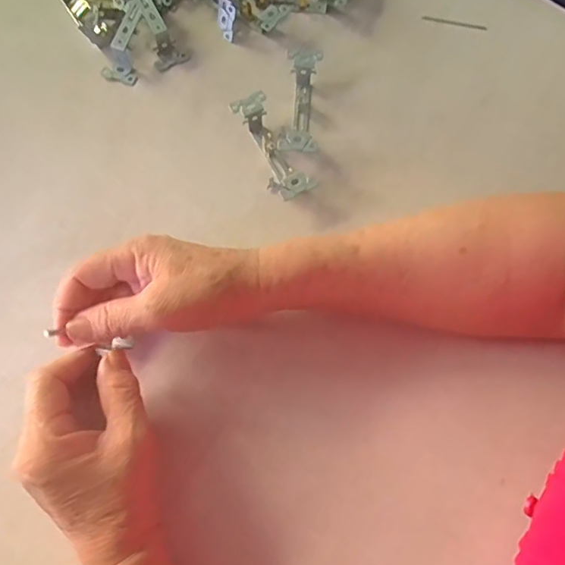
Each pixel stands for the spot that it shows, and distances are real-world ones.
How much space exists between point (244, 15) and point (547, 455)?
1.513 feet

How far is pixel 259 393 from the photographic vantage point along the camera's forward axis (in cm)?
36.9

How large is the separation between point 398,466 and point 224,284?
0.183 m

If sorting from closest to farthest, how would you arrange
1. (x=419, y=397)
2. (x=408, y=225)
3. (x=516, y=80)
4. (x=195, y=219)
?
(x=408, y=225) → (x=419, y=397) → (x=195, y=219) → (x=516, y=80)

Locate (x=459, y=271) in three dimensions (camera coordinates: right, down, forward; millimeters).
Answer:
(117, -7, 326)

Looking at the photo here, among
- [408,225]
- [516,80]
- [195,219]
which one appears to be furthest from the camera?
[516,80]

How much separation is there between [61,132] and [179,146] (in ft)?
0.355

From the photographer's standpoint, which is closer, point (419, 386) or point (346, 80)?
point (419, 386)

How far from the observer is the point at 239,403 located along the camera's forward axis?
36.7 centimetres

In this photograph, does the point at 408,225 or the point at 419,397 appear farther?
the point at 419,397

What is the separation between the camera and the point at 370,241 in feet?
1.071

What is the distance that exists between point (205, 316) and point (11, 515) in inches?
8.22

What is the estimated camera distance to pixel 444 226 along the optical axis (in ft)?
1.070

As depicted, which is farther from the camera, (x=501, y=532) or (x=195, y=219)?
(x=195, y=219)

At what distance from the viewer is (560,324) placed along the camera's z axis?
356 millimetres

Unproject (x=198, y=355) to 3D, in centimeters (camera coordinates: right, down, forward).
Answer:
(-6.5, 5.6, 38.0)

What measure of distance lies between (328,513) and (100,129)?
371mm

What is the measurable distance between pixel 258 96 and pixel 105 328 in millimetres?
240

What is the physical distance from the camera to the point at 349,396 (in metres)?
0.368

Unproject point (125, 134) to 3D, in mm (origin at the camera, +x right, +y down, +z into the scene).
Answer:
(-141, -132, 441)

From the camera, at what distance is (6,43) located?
46.9 centimetres

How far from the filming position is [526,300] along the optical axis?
1.112ft

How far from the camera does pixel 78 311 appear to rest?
320 mm
